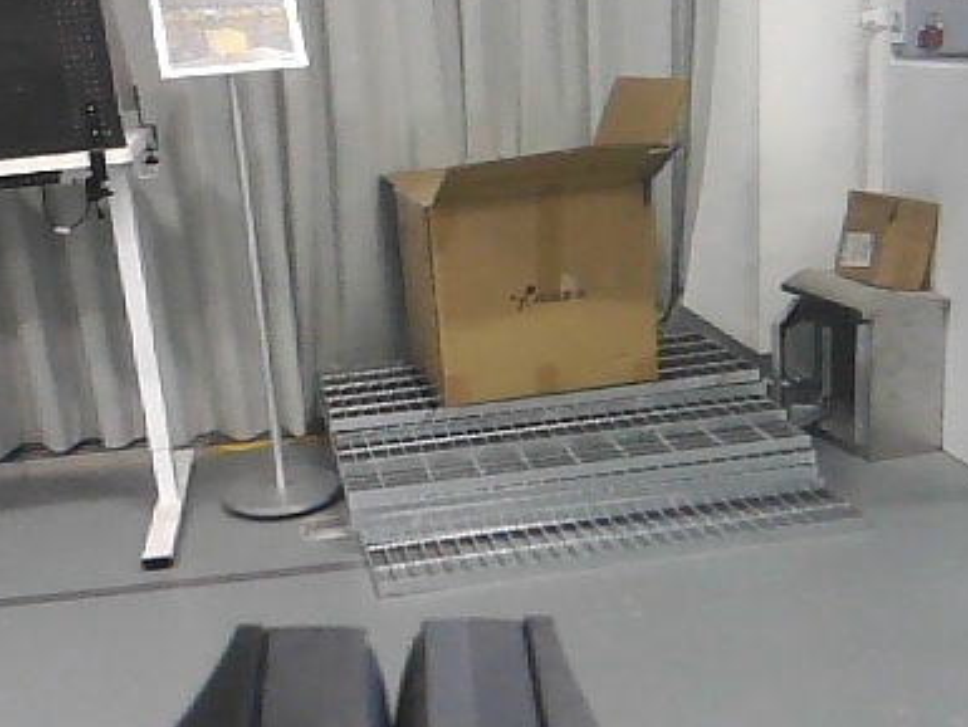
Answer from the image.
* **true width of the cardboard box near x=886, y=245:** 20.6 centimeters
